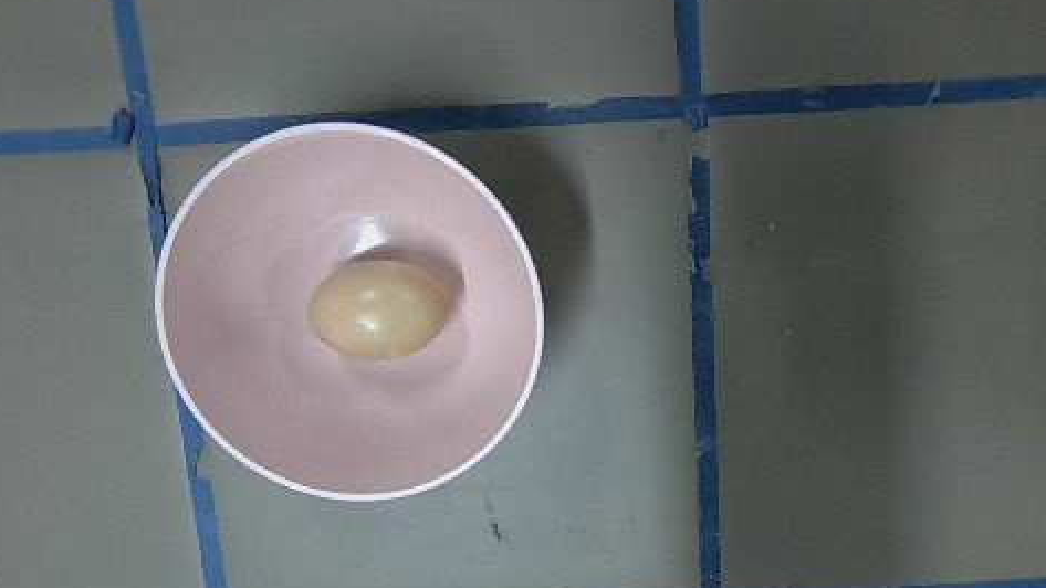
Does the egg have a width larger than 3 centimetres?
yes
depth of the egg
[cm] Digits only.
42.3
